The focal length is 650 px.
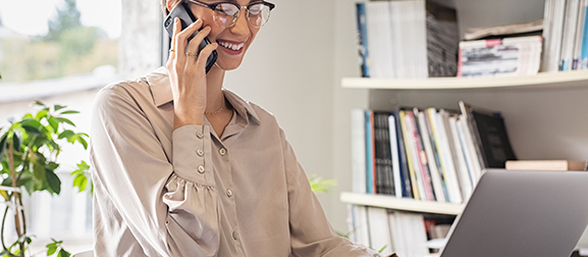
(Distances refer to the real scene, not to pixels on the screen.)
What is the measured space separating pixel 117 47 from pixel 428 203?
45.3 inches

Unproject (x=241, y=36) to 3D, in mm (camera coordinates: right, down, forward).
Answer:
(-106, -185, 1296)

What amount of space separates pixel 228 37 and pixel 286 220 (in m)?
0.40

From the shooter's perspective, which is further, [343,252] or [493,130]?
[493,130]

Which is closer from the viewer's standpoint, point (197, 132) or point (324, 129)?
point (197, 132)

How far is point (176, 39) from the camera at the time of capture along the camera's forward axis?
121 centimetres

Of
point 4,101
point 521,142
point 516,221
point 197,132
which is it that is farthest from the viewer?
point 521,142

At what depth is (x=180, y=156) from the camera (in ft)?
3.78

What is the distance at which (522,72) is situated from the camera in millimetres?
2062

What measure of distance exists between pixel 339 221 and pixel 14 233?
1.16m

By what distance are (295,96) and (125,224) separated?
1328 millimetres

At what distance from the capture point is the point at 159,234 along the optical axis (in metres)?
1.07

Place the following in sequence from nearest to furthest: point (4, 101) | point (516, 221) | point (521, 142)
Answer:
point (516, 221)
point (4, 101)
point (521, 142)

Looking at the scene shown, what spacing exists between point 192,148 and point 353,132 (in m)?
1.25

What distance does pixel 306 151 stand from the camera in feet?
8.15

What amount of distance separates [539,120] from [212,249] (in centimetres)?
152

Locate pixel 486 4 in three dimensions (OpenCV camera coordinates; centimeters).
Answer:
(70, -45, 237)

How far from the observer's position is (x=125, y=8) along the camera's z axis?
213 centimetres

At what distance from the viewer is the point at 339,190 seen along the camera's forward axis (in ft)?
8.31

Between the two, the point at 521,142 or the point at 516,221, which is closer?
the point at 516,221

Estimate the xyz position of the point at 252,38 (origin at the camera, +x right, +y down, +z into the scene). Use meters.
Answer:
(-0.09, -0.19, 1.36)

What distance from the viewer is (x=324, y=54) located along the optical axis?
8.30 ft

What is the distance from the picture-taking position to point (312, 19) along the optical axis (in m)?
2.49
